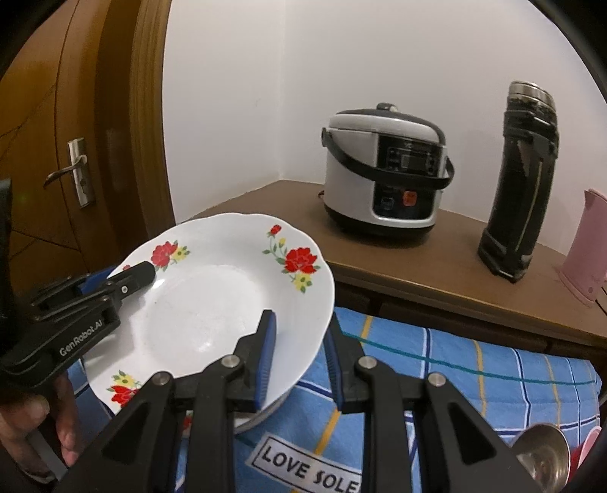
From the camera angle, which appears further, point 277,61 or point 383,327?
point 277,61

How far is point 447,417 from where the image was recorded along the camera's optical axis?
0.148 ft

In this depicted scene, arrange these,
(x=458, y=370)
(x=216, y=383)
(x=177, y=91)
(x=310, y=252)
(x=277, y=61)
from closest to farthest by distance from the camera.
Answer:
1. (x=216, y=383)
2. (x=310, y=252)
3. (x=458, y=370)
4. (x=177, y=91)
5. (x=277, y=61)

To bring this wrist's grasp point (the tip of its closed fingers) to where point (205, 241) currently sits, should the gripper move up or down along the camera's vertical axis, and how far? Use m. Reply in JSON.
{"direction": "up", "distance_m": 0.050}

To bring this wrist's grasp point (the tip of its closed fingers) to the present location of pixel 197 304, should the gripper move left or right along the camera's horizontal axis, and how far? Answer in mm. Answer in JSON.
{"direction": "left", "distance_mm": 72}

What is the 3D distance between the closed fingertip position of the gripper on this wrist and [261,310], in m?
0.03

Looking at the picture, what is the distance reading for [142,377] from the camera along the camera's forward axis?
108 mm

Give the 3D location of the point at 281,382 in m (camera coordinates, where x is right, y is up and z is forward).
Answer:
(-0.006, -0.052, 0.086)

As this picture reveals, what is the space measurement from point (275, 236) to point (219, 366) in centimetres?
11.0

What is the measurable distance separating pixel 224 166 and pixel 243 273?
381 millimetres

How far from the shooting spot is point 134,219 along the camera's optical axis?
1.115 feet

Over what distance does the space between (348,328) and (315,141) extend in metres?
0.54

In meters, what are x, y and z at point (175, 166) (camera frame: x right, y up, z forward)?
(-0.214, 0.161, 0.351)

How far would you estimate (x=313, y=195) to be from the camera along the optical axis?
21.52 inches

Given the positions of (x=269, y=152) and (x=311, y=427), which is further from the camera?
(x=269, y=152)

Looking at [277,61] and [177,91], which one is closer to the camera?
[177,91]

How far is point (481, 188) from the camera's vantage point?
451 mm

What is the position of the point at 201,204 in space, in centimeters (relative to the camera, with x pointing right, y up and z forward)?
(-19.4, 10.8, 44.1)

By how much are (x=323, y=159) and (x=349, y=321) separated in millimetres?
498

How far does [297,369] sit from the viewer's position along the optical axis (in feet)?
0.29

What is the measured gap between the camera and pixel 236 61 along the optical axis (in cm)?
36.6

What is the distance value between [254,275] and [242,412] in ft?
0.36

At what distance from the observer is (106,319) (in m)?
0.09

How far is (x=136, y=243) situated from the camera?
376 millimetres

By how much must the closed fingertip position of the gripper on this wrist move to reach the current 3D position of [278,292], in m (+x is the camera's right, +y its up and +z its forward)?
(-0.012, 0.014, 0.019)

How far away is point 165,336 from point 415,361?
24.1 centimetres

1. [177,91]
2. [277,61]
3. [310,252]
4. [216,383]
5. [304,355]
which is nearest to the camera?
[216,383]
